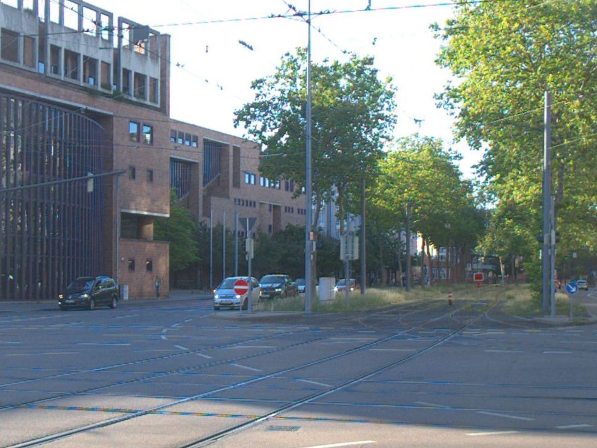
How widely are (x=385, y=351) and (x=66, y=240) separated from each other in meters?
42.5

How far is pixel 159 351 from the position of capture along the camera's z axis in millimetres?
21627

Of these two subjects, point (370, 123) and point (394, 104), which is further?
point (394, 104)

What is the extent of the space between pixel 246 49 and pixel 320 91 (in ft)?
119

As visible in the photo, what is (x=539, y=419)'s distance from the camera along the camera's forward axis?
11.4 m

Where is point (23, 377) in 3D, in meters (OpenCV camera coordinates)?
(-4.53, 2.42, 15.79)

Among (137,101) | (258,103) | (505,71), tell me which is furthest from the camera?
(137,101)

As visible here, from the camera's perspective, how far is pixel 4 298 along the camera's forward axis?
55284mm

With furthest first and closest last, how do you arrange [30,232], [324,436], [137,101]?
[137,101]
[30,232]
[324,436]

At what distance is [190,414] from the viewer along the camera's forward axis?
1162 centimetres

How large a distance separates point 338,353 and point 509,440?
11.5 metres

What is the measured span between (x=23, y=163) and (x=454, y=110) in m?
25.1

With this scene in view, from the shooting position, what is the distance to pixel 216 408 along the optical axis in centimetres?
1211

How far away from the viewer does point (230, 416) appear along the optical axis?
11.4 meters

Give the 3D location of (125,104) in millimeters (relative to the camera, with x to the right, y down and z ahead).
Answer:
(-13033, -8594, 73110)

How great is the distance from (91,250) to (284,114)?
63.1 feet

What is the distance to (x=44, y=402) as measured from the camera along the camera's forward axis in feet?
41.8

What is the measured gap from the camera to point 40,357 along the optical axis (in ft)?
64.5

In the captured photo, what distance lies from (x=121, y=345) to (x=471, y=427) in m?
14.6

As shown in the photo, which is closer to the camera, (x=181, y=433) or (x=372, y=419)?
(x=181, y=433)

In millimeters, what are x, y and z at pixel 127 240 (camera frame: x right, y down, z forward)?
(-12712, 1181, 72115)

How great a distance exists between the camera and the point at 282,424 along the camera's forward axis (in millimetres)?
10938

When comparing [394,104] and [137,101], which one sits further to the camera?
[137,101]
